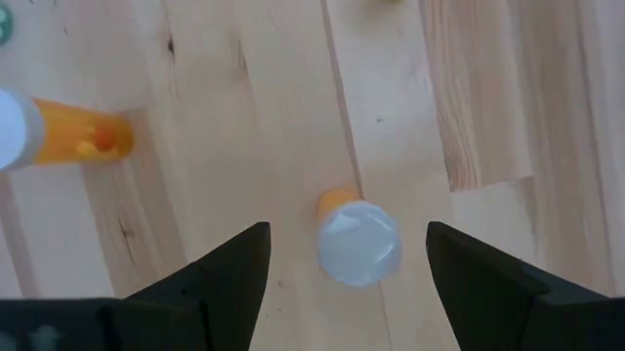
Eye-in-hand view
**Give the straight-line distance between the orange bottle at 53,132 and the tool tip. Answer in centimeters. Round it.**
About 10 centimeters straight-line.

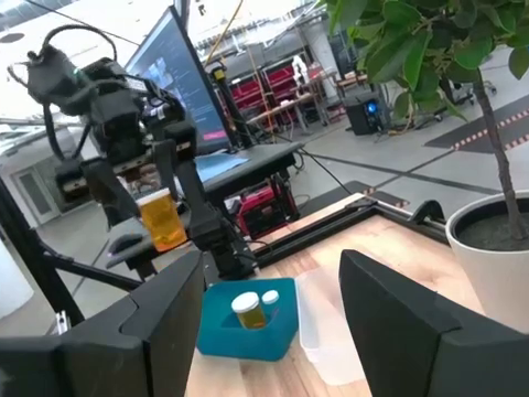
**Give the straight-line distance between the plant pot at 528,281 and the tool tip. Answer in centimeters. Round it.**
About 36 centimeters straight-line.

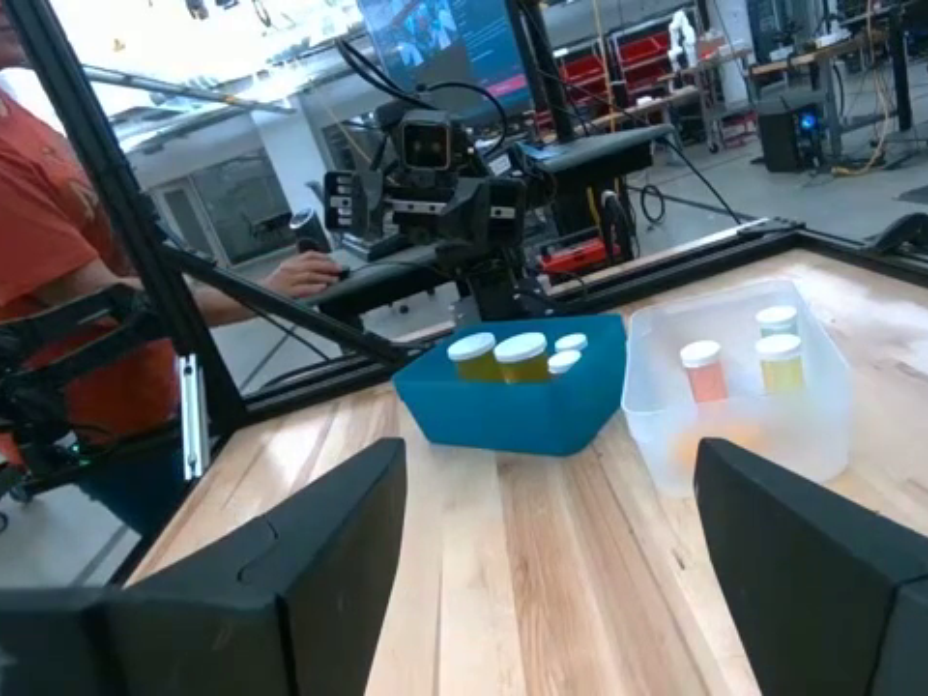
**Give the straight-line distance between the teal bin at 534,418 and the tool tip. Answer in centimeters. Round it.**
About 38 centimeters straight-line.

